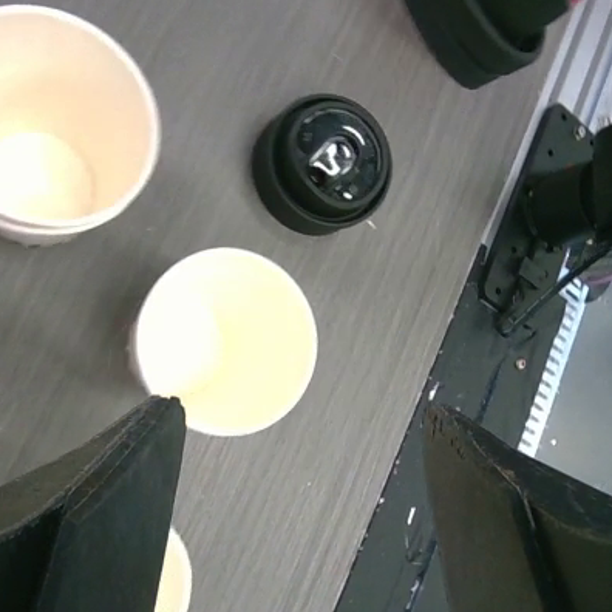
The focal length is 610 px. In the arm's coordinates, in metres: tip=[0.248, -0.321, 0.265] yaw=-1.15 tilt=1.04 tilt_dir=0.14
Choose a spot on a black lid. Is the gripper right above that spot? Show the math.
Black lid: at (323, 153)
Going straight down, the gripper lands at: (131, 399)
Gap right in the image ≈ 0.106 m
Gap up in the image ≈ 0.155 m
Image right, in the arm's axes = (cos(yaw), sin(yaw)) = (cos(-1.15), sin(-1.15)) = (0.408, -0.913)
Image up, in the arm's axes = (-sin(yaw), cos(yaw)) = (0.913, 0.408)
Move = gap right × image right + gap up × image up = 0.106 × (0.408, -0.913) + 0.155 × (0.913, 0.408) = (0.185, -0.034) m
New position = tip + move = (0.248, -0.321) + (0.185, -0.034) = (0.433, -0.355) m
Length of the move = √(0.185² + (-0.034)²) = 0.188 m
Lined up (within 0.02 m)? 0.188 ≥ 0.02, so no
